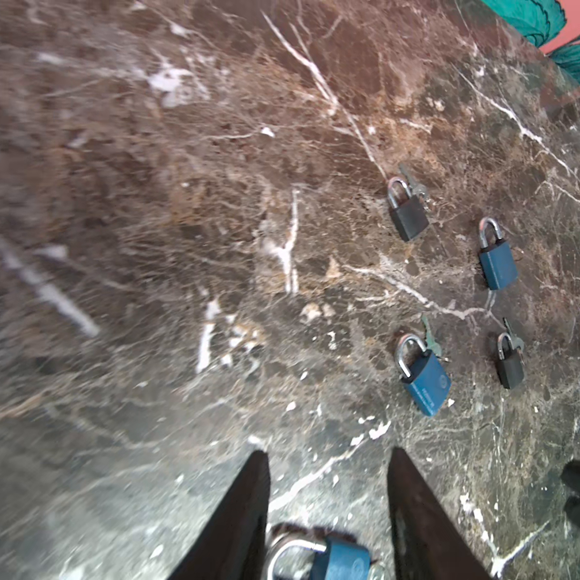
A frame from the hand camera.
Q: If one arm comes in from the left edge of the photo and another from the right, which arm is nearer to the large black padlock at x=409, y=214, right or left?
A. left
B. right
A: B. right
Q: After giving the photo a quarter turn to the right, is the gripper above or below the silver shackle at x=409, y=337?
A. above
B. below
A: A. above
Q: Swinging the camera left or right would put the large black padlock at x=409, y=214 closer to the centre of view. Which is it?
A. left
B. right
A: B. right
